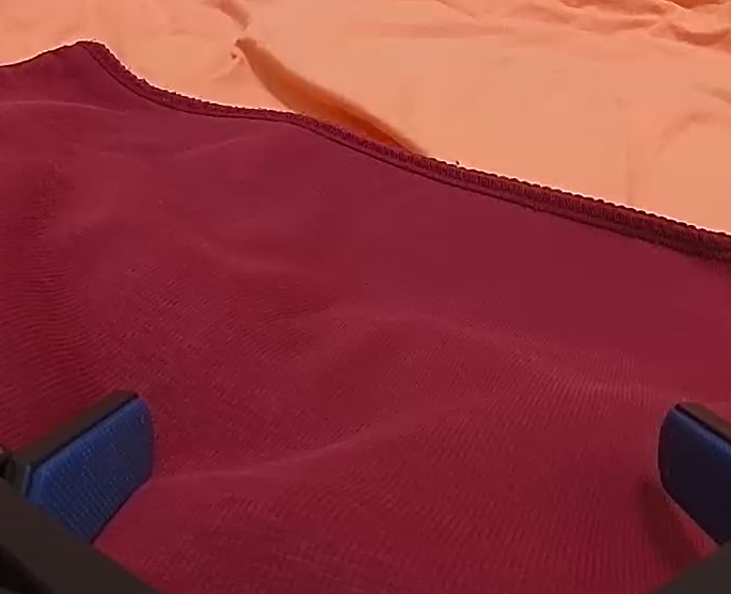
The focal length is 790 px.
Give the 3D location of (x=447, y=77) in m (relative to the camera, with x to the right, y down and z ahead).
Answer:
(0.053, -0.141, 0.493)

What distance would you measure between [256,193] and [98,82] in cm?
12.5

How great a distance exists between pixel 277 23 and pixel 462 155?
0.660 ft

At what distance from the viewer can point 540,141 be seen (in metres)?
0.428

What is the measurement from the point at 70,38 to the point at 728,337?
422mm

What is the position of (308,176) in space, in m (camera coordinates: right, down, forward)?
(-0.022, -0.046, 0.303)

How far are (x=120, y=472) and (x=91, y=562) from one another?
0.044 metres

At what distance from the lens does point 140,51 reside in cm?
46.1

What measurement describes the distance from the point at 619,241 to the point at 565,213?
2.6 cm

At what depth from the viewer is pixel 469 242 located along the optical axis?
0.283 m

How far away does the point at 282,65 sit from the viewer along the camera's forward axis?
434 mm

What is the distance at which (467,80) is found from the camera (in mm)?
495

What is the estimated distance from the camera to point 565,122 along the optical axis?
463 millimetres

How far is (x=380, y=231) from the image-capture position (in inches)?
10.94

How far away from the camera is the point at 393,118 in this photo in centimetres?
40.5

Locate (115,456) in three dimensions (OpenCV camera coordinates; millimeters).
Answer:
(-37, 24, 112)

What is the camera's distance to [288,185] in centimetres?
29.2
